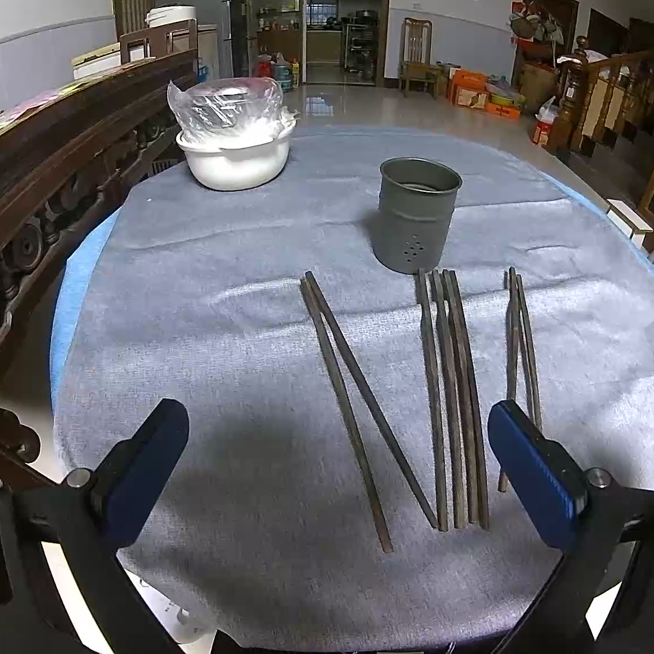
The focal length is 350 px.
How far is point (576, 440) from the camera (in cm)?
23.0
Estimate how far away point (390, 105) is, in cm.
328.1
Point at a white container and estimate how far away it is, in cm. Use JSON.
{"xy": [255, 165], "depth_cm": 46.0}
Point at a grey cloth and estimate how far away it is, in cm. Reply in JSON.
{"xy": [258, 536], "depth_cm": 18.1}
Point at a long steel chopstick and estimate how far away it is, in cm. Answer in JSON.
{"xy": [344, 349], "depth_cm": 29.2}
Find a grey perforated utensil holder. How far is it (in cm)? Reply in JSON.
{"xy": [417, 196], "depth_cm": 29.9}
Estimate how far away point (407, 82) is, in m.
3.83
